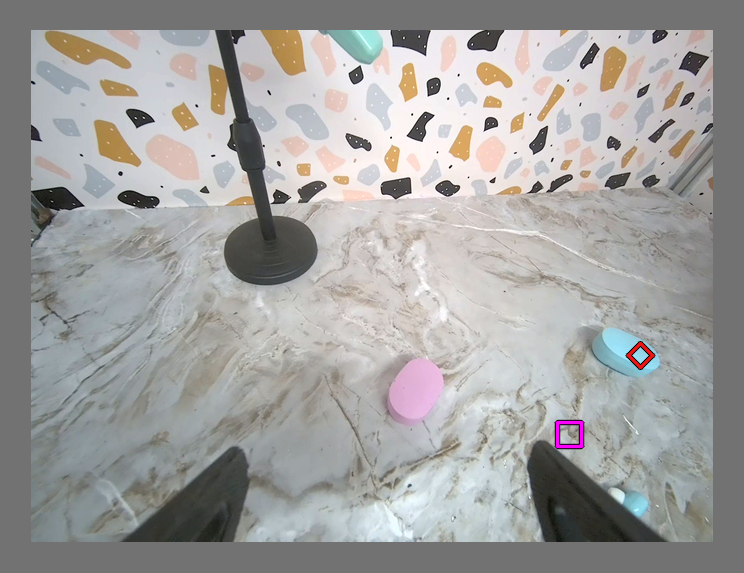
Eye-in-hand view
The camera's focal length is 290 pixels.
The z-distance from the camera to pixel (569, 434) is 25.7 centimeters.
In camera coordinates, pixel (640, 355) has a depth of 29.0 centimeters.
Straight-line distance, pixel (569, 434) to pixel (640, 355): 12.4 centimeters.
